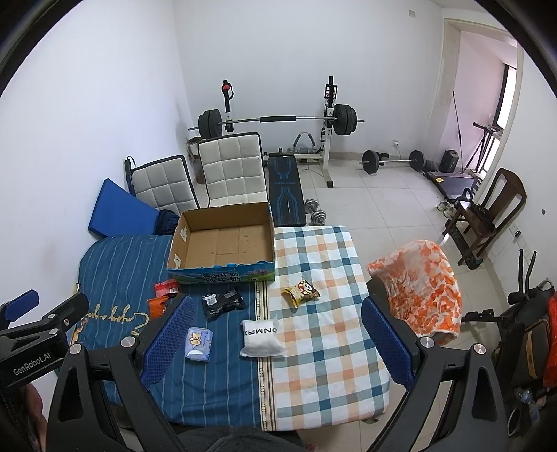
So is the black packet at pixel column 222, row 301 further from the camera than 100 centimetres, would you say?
Nope
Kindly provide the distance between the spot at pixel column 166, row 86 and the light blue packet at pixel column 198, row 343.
189.5 centimetres
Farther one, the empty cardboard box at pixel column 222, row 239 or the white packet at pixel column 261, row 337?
The empty cardboard box
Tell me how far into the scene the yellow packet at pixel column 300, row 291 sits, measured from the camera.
61.5 centimetres
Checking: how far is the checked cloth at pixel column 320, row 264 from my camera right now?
71.1 centimetres
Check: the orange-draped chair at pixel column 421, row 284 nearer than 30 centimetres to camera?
Nope
